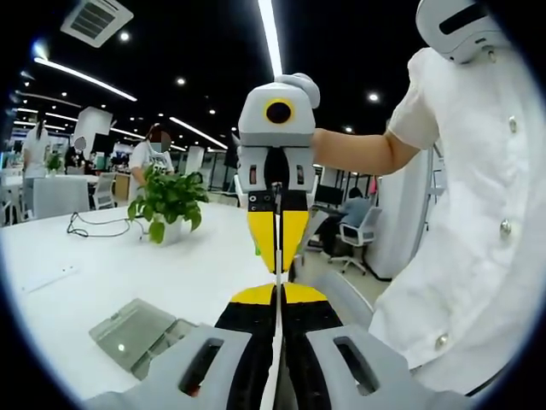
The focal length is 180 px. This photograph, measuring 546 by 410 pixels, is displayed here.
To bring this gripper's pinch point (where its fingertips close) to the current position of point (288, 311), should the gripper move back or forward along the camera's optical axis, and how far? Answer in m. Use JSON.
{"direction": "back", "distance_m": 0.042}

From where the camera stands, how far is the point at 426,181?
102.8cm

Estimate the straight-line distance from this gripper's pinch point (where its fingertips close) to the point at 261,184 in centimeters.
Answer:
9.0

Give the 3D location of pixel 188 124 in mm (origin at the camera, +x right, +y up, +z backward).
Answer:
(-2595, 2346, -4472)

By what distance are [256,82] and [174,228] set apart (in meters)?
3.264

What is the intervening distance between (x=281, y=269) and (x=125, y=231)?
835 millimetres

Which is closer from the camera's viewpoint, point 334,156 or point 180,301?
point 334,156

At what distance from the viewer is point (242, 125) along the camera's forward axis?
161 millimetres

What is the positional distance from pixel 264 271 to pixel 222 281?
175 mm

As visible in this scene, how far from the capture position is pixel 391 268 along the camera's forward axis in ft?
6.695

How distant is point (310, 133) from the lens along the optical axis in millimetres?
172

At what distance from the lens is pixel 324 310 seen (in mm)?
72

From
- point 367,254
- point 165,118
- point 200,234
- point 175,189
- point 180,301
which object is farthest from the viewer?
point 165,118

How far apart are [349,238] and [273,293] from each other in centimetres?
255.1

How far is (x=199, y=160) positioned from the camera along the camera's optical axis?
504.7 cm

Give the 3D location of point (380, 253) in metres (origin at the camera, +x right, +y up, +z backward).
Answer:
(1.529, -0.730, -2.294)

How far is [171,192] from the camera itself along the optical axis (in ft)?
1.923

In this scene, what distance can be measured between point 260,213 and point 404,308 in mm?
179

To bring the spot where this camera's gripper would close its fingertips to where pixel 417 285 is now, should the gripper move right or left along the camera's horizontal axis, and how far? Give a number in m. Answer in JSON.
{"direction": "right", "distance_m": 0.140}

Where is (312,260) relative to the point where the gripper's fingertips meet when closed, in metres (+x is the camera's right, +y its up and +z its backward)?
(0.535, -0.804, -2.489)

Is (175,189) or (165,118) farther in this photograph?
(165,118)

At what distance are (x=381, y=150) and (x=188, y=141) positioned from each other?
19.143 ft

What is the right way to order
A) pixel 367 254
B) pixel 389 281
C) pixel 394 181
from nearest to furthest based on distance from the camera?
pixel 389 281
pixel 394 181
pixel 367 254

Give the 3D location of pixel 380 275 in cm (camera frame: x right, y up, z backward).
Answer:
(148.6, -102.2, -212.6)

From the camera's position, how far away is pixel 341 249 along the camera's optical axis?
271.0 centimetres

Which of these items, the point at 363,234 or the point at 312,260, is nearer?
the point at 363,234

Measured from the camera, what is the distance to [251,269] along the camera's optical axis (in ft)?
1.982
